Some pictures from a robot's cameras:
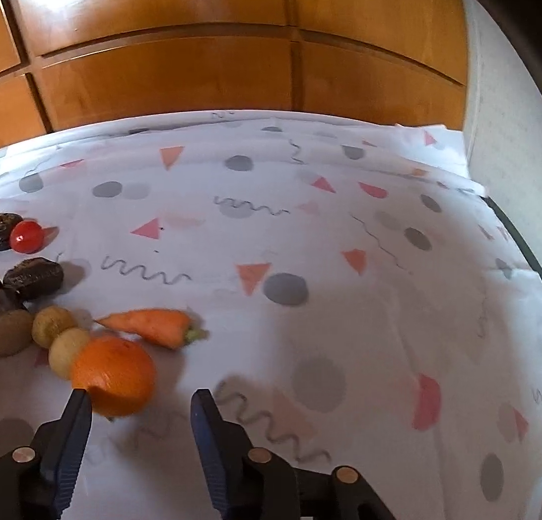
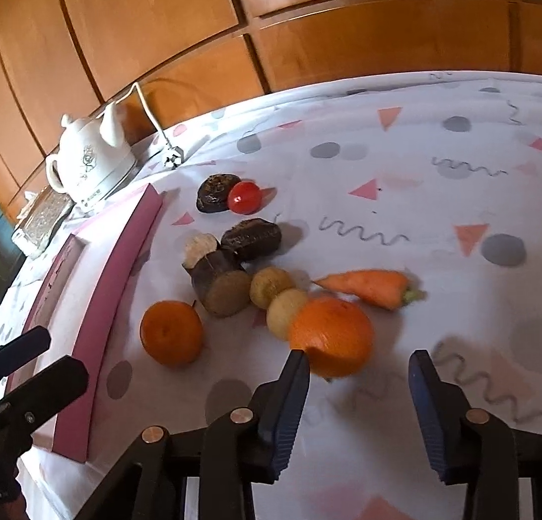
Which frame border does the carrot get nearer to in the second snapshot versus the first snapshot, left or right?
right
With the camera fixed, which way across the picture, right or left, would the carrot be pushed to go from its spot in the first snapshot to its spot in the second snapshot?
right
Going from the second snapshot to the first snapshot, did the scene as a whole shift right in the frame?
no
